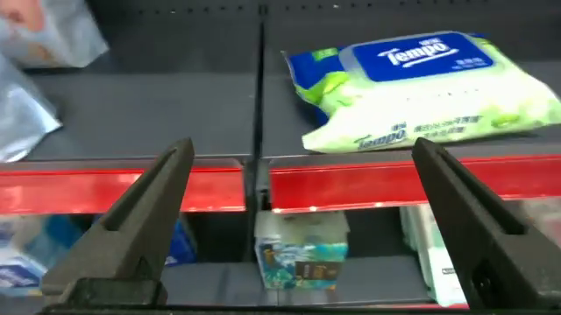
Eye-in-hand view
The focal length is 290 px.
Question: How far off is pixel x=277, y=247 from whoever took this picture? Reply in plain English.
Answer: In camera coordinates, pixel x=277, y=247 has a depth of 42.5 centimetres.

Question: Estimate depth: the wipes pack at x=430, y=83. Reply in plain English.
Answer: Along the camera's viewing axis, the wipes pack at x=430, y=83 is 21.4 centimetres out.

Question: Which is nearer to the camera, would you say: pixel x=79, y=266 or pixel x=254, y=302? Reply in plain English.
Answer: Between pixel x=79, y=266 and pixel x=254, y=302, the one more in the foreground is pixel x=79, y=266.

Question: Pixel x=228, y=171 is how far from the camera? Reply in plain English.
Answer: The z-distance from the camera to pixel x=228, y=171 is 24.0 centimetres.

Question: Which of pixel x=412, y=62 and pixel x=333, y=234 is at the front, depth-wise? Reply in plain English.
Answer: From the camera's viewpoint, the closer of pixel x=412, y=62 and pixel x=333, y=234 is pixel x=412, y=62.

